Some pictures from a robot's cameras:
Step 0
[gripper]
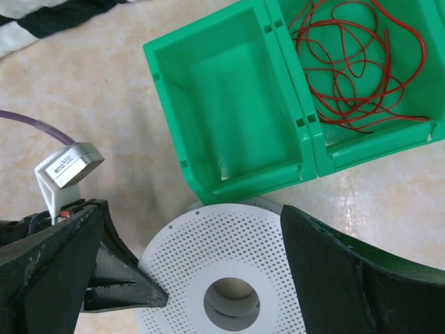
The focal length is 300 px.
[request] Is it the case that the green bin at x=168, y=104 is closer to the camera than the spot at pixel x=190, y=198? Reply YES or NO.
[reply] YES
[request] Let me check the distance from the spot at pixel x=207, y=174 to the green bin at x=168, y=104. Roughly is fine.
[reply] 9 cm
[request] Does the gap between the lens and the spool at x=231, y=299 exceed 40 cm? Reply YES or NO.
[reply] NO
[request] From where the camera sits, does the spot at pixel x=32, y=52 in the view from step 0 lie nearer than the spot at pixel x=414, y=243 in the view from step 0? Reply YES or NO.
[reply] NO
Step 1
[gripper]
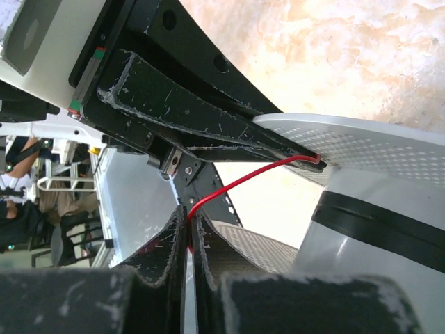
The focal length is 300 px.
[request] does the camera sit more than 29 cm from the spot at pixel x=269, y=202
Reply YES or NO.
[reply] YES
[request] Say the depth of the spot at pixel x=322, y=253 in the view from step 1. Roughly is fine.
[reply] 16 cm
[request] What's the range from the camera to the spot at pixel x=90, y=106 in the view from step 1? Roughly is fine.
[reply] 12 cm
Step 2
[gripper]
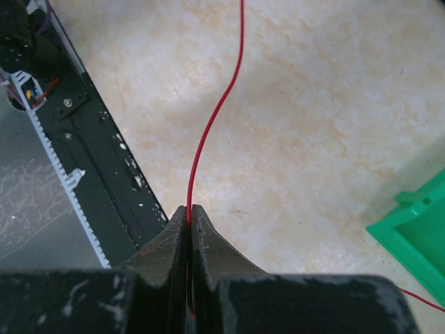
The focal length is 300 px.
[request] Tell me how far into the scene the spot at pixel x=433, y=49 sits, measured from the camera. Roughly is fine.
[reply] 38 cm
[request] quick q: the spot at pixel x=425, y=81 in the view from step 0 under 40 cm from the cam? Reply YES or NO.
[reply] YES
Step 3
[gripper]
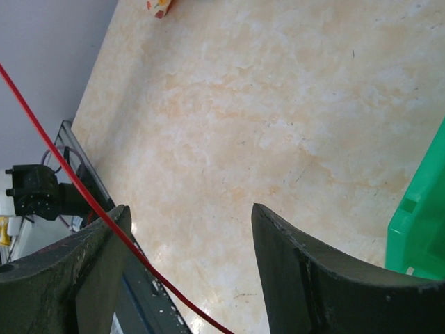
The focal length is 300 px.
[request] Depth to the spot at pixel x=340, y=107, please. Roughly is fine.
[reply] 29 cm
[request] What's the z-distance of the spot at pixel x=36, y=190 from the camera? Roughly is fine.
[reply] 48 cm
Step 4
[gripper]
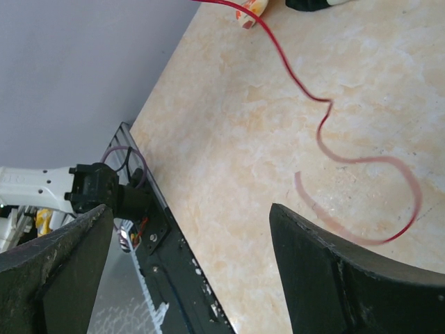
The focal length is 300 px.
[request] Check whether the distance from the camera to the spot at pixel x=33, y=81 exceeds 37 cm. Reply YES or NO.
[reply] YES
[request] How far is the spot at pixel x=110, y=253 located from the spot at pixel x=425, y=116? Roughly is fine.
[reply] 59 cm
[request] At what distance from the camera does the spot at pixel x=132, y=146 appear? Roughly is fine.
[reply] 71 cm
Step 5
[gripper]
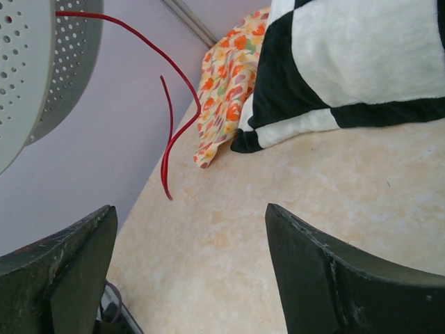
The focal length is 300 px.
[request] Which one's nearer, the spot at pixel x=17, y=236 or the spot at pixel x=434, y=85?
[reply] The spot at pixel x=434, y=85
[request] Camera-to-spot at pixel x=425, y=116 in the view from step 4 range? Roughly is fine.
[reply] 29 cm
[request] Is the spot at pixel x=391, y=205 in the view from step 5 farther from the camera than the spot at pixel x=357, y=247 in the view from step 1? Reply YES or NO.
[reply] YES
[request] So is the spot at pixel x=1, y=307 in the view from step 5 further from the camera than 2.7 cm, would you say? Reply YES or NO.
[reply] YES
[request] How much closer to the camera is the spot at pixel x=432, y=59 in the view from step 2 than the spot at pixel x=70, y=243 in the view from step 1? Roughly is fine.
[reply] 227 cm
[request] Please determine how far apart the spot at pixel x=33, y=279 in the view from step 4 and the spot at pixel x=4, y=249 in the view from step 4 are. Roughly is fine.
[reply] 151 cm
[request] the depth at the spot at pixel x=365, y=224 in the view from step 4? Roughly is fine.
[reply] 30 cm
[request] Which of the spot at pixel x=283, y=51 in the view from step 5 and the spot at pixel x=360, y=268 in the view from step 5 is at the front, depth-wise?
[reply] The spot at pixel x=360, y=268 in the view from step 5
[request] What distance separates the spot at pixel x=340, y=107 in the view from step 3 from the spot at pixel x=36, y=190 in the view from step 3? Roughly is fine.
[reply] 47 cm
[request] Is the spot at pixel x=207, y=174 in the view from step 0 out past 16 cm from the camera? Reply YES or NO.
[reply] YES
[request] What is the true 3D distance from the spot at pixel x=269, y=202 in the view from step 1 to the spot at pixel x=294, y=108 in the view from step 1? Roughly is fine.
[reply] 12 cm
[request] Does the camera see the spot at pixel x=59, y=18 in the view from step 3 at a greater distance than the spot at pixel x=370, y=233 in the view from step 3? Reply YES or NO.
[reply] YES
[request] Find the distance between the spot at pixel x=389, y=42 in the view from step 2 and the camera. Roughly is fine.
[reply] 39 cm
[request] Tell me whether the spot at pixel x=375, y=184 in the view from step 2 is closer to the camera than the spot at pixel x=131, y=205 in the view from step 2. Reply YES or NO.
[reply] YES
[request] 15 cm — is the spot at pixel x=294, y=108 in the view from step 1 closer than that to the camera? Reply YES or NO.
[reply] NO
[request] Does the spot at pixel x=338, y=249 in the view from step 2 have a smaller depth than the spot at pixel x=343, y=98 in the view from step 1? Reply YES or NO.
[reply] NO
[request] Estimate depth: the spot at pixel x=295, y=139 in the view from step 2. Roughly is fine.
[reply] 41 cm
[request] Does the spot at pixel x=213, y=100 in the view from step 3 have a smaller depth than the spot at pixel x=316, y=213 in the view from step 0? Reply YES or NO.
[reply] NO
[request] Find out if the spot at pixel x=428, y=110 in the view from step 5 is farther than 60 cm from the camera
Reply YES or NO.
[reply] NO
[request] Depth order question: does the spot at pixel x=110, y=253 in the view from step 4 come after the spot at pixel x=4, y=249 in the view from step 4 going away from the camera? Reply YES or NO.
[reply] NO
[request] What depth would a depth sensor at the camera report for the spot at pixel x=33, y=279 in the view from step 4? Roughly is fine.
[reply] 7 cm
